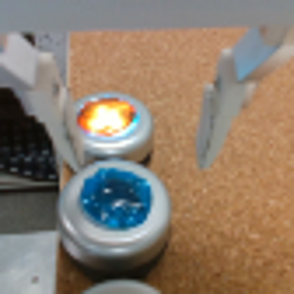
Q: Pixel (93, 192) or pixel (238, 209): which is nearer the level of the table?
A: Pixel (238, 209) is lower.
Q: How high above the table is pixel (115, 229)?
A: Its height is 4.0 cm.
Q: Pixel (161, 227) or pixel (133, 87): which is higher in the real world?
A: Pixel (161, 227) is higher.
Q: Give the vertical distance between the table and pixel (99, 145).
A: Its height is 3.8 cm.
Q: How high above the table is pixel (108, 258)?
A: It's 3.1 cm up.
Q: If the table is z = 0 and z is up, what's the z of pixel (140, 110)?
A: Its height is 4.1 cm.
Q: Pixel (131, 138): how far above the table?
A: It's 3.8 cm up.
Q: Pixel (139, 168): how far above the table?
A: Its height is 4.1 cm.
